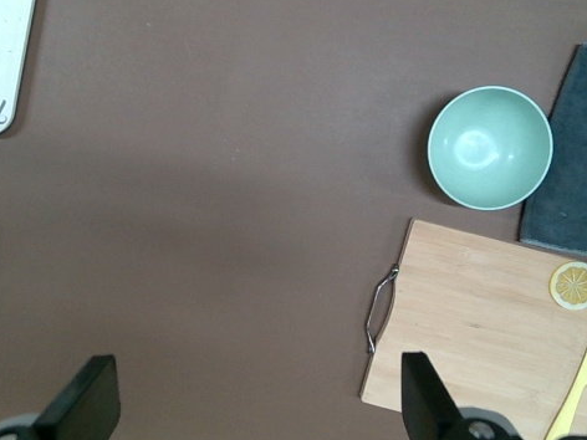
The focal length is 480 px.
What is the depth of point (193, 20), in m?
0.566
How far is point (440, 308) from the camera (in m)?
0.575
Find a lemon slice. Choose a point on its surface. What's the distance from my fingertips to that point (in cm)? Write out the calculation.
Where the fingertips would meet: pixel (260, 361), depth ≈ 16.4 cm
Lemon slice: pixel (576, 284), depth ≈ 56.3 cm
Ahead = object depth − fingertip depth = 56.3 − 16.4 = 39.9 cm
Right of the fingertips ≈ 34.6 cm
Down from the fingertips ≈ 5.6 cm
Straight-line distance = √(ahead² + right² + down²) = √(39.9² + 34.6² + 5.6²) = 53.1 cm
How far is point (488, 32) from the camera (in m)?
0.553
